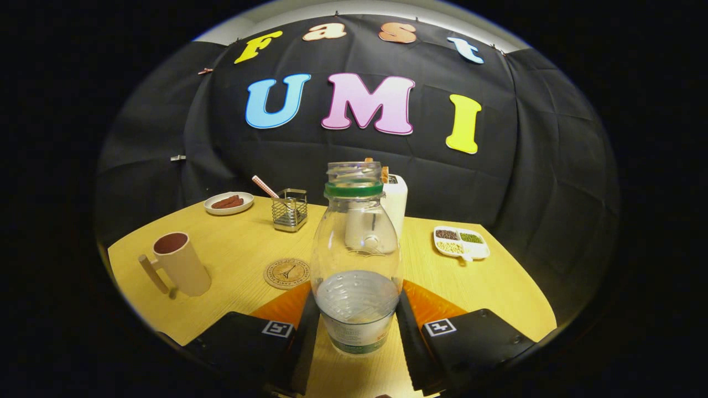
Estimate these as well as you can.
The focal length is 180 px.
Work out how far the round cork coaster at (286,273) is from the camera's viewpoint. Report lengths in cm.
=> Approximately 28.7 centimetres.
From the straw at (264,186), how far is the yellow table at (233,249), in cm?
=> Approximately 18.9 centimetres.
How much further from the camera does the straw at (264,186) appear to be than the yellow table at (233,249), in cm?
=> Approximately 6.6 centimetres.
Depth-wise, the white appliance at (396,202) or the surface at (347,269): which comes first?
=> The surface at (347,269).
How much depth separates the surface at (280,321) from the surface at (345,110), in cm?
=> Approximately 53.5 centimetres.
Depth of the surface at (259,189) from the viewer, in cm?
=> Approximately 76.0 centimetres.
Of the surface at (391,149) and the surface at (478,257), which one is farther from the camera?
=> The surface at (391,149).
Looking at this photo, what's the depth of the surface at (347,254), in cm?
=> Approximately 9.1 centimetres.
